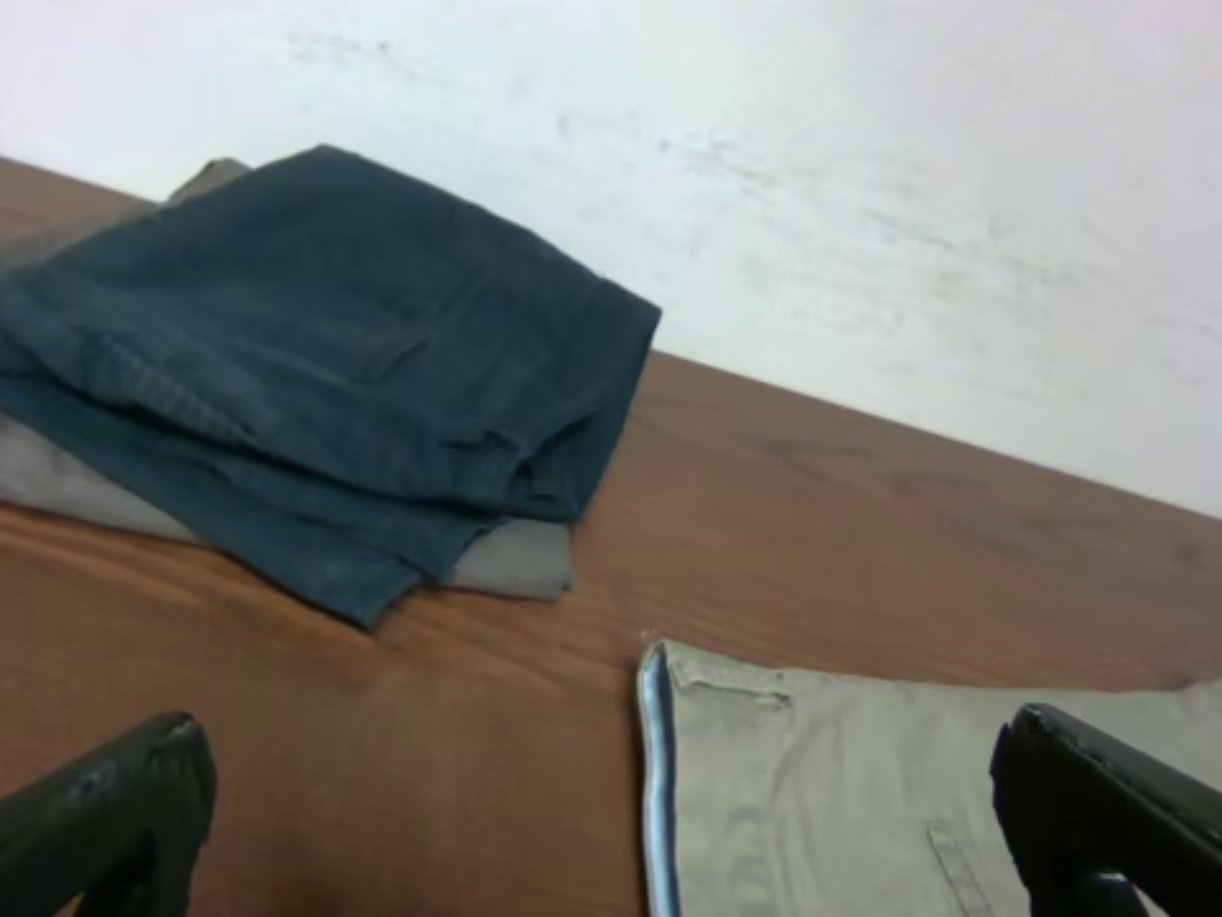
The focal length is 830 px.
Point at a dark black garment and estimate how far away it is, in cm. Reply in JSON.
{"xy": [322, 355], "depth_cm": 39.4}
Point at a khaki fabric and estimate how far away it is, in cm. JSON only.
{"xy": [831, 778], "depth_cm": 32.0}
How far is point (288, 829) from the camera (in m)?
0.24
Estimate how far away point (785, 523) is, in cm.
47.4
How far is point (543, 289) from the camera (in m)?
0.48
